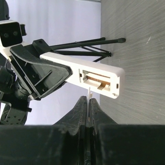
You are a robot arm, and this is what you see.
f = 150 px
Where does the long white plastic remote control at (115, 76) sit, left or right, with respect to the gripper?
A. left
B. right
B.
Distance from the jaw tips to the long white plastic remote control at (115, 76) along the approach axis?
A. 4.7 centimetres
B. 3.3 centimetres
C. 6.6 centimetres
B.
